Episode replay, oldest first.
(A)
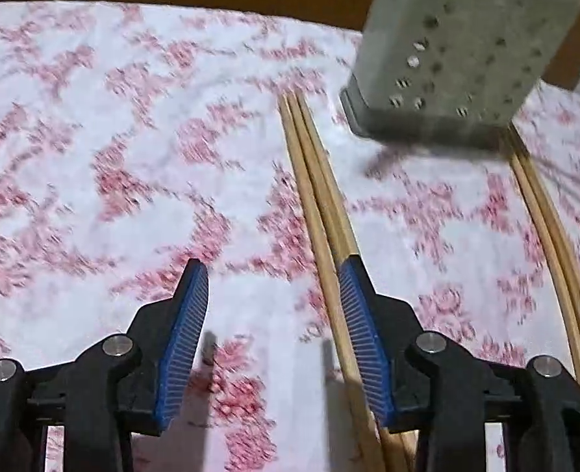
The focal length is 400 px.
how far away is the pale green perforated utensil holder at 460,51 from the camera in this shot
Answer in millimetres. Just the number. 211
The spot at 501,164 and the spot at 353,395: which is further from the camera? spot at 501,164
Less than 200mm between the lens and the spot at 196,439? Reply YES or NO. YES
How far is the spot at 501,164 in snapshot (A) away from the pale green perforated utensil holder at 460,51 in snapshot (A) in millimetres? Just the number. 108
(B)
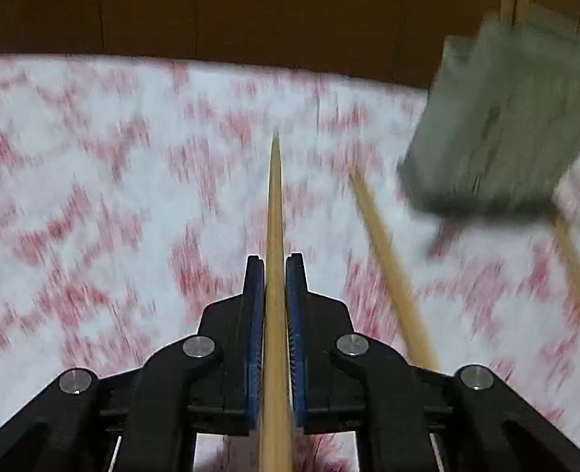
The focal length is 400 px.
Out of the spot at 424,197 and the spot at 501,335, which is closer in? spot at 501,335
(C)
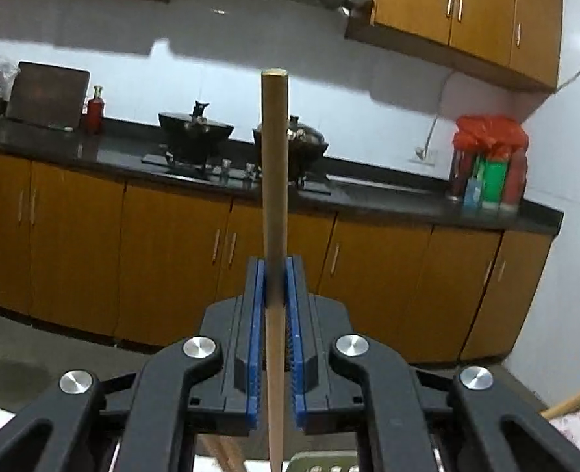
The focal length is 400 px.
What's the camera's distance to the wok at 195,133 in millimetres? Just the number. 1466
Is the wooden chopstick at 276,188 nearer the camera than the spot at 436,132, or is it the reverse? wooden chopstick at 276,188
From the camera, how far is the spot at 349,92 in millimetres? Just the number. 1909
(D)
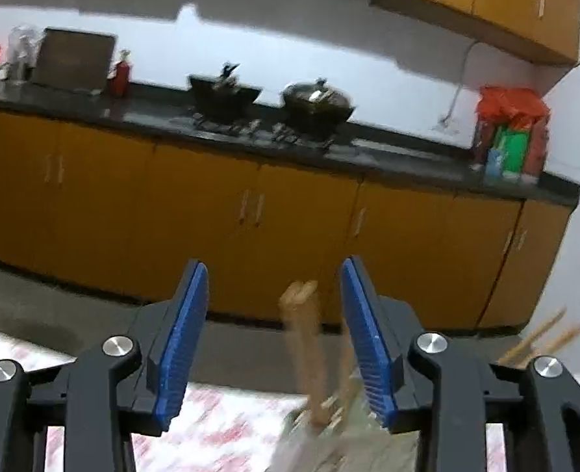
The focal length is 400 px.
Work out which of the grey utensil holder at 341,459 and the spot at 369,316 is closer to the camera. spot at 369,316
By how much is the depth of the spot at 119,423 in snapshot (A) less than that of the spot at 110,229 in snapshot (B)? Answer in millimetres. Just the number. 161
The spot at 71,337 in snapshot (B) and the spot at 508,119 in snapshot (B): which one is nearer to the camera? spot at 71,337 in snapshot (B)
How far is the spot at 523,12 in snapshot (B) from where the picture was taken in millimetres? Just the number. 154
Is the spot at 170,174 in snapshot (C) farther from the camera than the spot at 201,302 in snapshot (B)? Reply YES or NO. YES
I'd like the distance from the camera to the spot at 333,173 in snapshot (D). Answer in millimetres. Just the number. 1454
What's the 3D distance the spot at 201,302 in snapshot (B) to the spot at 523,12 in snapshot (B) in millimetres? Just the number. 227
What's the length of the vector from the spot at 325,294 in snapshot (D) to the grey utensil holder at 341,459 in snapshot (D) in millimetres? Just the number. 1358
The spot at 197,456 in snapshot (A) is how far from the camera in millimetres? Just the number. 132
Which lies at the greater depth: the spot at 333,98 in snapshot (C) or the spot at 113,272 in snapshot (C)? spot at 333,98 in snapshot (C)
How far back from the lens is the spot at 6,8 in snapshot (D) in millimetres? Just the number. 1500
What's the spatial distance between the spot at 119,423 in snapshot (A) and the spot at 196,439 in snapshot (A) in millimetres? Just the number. 83
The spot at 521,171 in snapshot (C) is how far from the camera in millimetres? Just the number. 1905
